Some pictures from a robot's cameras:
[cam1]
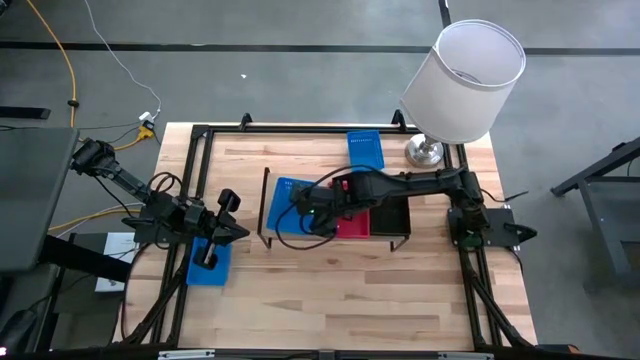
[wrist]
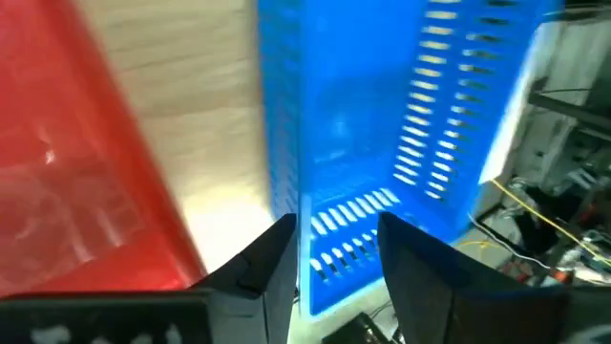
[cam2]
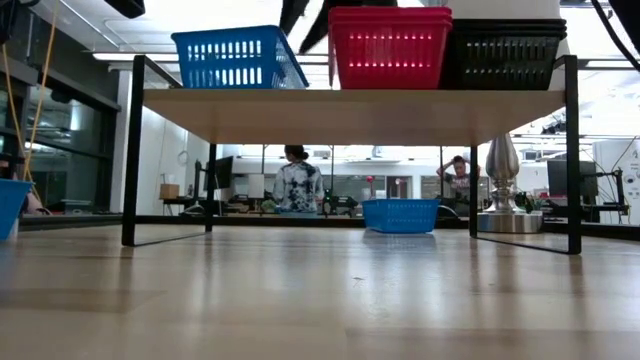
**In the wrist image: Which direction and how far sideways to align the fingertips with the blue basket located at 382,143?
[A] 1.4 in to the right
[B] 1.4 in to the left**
A

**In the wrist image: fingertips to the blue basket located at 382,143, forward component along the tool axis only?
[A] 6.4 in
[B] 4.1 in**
B

